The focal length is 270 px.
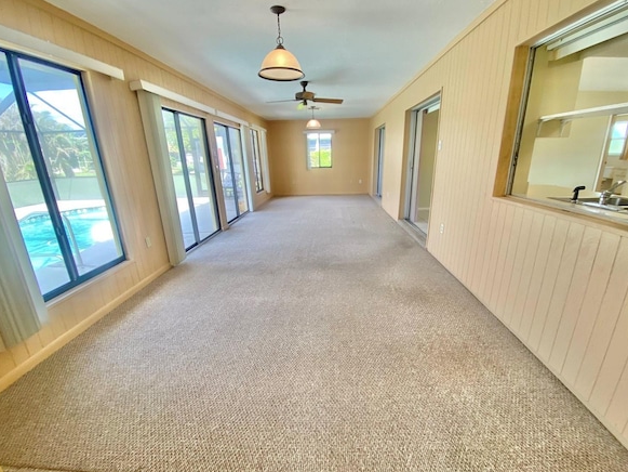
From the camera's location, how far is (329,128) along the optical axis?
8642mm

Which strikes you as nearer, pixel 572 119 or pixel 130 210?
pixel 572 119

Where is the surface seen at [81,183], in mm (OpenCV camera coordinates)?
(-2014, -450, 2430)

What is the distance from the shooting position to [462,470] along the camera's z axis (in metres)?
1.10

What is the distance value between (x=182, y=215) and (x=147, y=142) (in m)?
1.22

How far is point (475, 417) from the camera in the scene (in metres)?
1.33

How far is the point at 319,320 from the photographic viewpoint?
2185mm

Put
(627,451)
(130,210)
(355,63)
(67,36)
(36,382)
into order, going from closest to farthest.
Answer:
1. (627,451)
2. (36,382)
3. (67,36)
4. (130,210)
5. (355,63)

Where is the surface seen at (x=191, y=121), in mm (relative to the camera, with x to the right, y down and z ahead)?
(-1873, -1752, 4269)

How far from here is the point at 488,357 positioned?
1.72m

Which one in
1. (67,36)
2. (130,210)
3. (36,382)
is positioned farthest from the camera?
(130,210)

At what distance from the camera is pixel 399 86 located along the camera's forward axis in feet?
15.1

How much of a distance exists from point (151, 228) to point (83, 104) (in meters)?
1.29

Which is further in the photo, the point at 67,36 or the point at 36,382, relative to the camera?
the point at 67,36

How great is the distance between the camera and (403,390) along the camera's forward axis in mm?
1505

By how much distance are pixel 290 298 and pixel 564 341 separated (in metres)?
2.00

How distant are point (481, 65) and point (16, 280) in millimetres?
3760

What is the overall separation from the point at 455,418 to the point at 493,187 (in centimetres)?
178

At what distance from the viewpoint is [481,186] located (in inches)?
93.4

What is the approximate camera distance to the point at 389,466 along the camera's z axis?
113cm

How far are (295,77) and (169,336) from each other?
8.10ft

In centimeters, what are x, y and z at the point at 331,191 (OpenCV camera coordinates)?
(62, -152, 924)

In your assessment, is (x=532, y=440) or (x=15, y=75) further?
(x=15, y=75)
